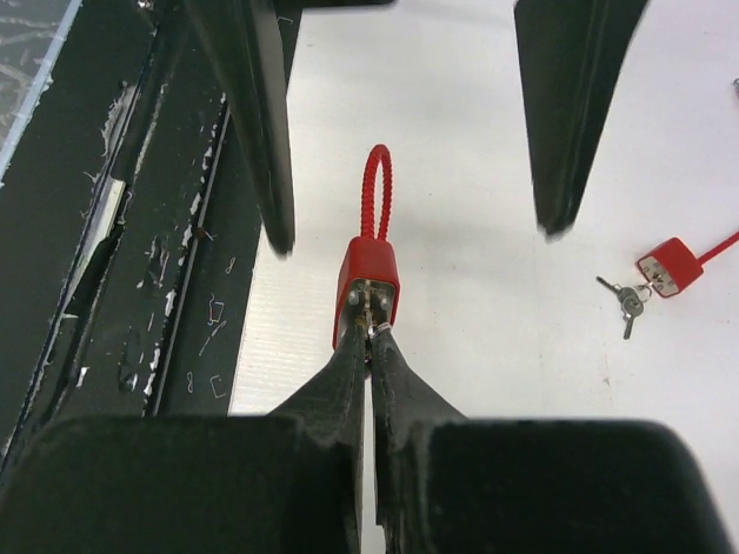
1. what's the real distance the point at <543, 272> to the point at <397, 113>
roughly 0.165 meters
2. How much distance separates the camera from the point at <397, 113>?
roughly 0.361 meters
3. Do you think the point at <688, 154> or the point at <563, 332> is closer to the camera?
the point at <563, 332>
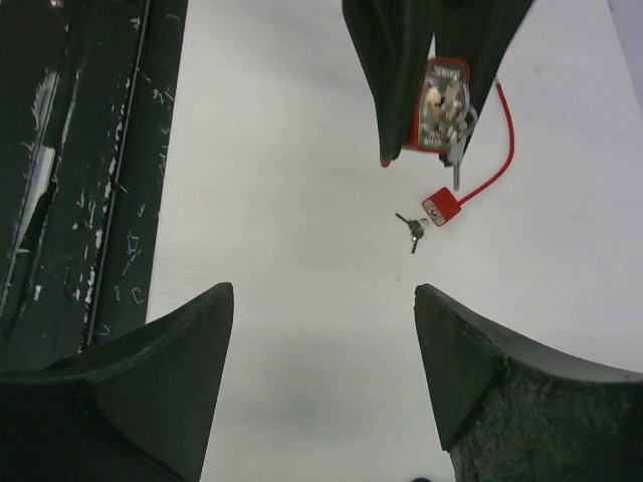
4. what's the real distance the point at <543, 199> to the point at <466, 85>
roughly 0.432 meters
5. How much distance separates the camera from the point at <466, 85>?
roughly 0.140 meters
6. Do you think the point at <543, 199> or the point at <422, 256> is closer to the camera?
the point at <422, 256>
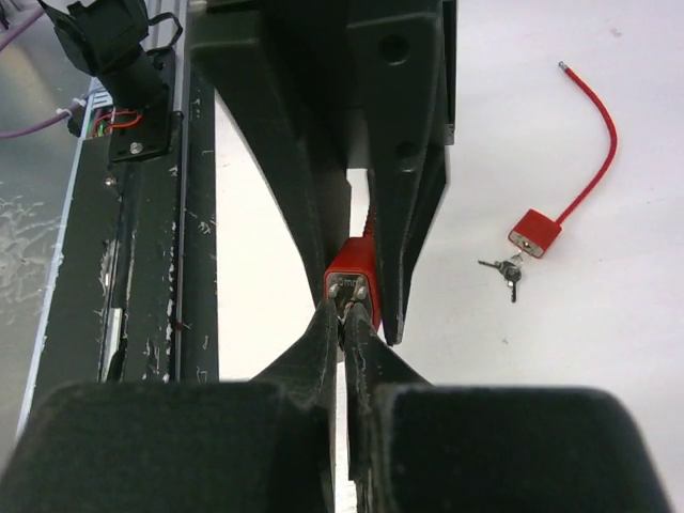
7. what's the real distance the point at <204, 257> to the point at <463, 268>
roughly 0.250 meters
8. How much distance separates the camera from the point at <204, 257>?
roughly 0.418 meters
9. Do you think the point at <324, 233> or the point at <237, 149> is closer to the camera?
the point at <324, 233>
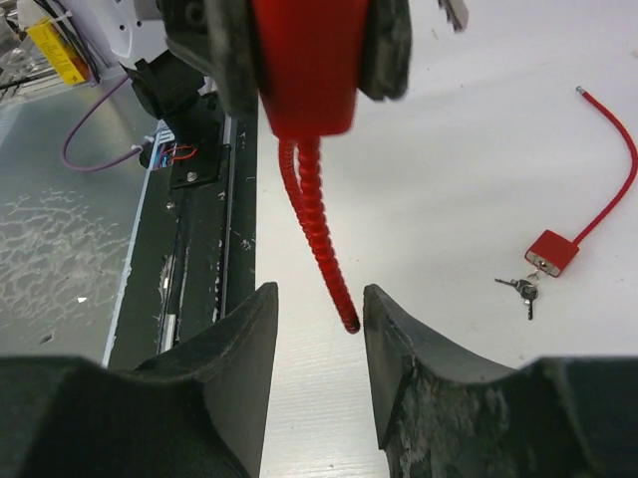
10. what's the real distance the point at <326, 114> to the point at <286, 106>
roughly 0.007 meters
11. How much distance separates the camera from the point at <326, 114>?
roughly 0.071 meters
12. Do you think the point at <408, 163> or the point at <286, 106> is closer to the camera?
the point at <286, 106>
